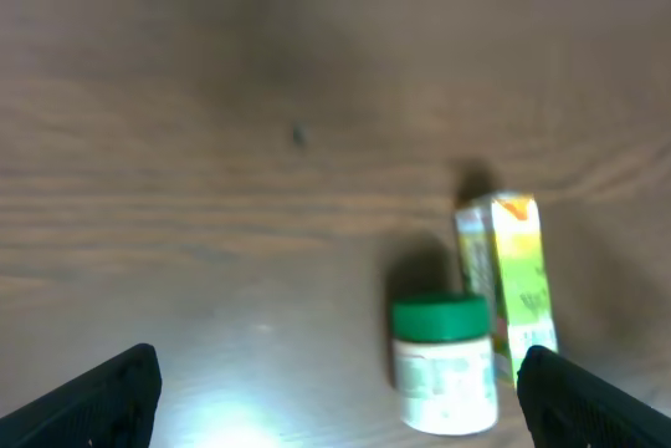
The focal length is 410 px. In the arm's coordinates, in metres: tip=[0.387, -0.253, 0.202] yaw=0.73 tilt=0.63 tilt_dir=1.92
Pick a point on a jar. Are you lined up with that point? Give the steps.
Jar: at (441, 319)
Going straight down, the gripper lands at: (259, 303)
Offset right in the image ≈ 0.112 m
Offset up in the image ≈ -0.007 m
Image right, in the arm's axes = (cos(yaw), sin(yaw)) = (cos(0.73), sin(0.73)) = (0.745, 0.667)
Image up, in the arm's axes = (-sin(yaw), cos(yaw)) = (-0.667, 0.745)
Move = offset right * image right + offset up * image up = 0.112 * (0.745, 0.667) + (-0.007) * (-0.667, 0.745) = (0.088, 0.069) m
New position = tip + move = (0.387, -0.253) + (0.088, 0.069) = (0.475, -0.184) m
Distance to move = sqrt(0.088^2 + 0.069^2) = 0.112 m
Lined up (within 0.02 m)? 0.112 >= 0.02, so no
